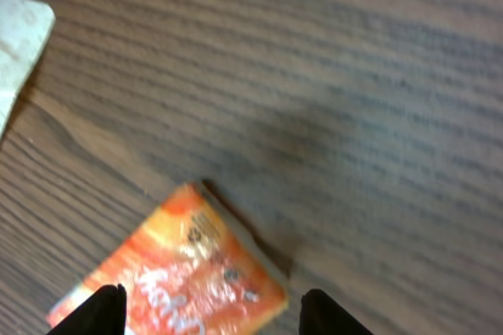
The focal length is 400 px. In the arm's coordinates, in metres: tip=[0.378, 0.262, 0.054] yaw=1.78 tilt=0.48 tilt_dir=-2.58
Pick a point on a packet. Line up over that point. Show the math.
Packet: pixel (201, 280)
Going straight down, the gripper lands at: (232, 276)
Offset right in the picture: about -0.010 m
Offset up in the picture: about -0.002 m
Picture right, in the arm's axes = (cos(yaw), sin(yaw)) = (cos(1.78), sin(1.78)) = (-0.208, 0.978)
Picture up, in the arm's axes = (-sin(yaw), cos(yaw)) = (-0.978, -0.208)
Move = offset right * picture right + offset up * picture up = -0.010 * (-0.208, 0.978) + (-0.002) * (-0.978, -0.208) = (0.004, -0.009) m
Goal = tip + move = (0.378, 0.262) + (0.004, -0.009) = (0.382, 0.253) m
Length of the move = sqrt(0.004^2 + (-0.009)^2) = 0.010 m
Already lined up (within 0.02 m)? 0.010 < 0.02, so yes
